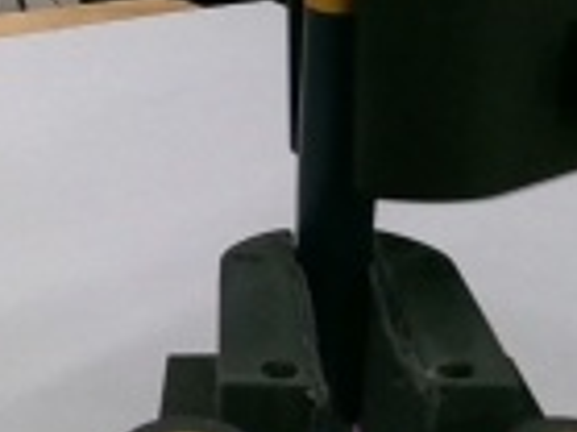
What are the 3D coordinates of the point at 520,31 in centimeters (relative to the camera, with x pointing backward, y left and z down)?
(-7.7, -1.9, -1.5)

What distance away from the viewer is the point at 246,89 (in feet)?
1.624

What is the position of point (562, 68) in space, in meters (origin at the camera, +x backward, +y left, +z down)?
(-0.082, -0.024, -0.013)

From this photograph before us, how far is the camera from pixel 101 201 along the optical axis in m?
0.349

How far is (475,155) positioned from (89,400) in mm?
186

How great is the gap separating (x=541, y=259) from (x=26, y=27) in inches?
14.92

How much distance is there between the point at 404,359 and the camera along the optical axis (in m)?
0.080

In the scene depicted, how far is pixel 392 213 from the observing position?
38.5 centimetres

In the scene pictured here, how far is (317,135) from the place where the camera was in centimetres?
7.9

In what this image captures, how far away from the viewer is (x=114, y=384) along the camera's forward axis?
25.2cm

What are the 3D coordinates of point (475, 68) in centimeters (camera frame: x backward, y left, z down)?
(-7.7, -1.5, -1.2)

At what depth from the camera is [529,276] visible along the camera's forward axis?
1.162ft

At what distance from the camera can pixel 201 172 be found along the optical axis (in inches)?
15.37

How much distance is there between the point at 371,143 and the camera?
83 millimetres
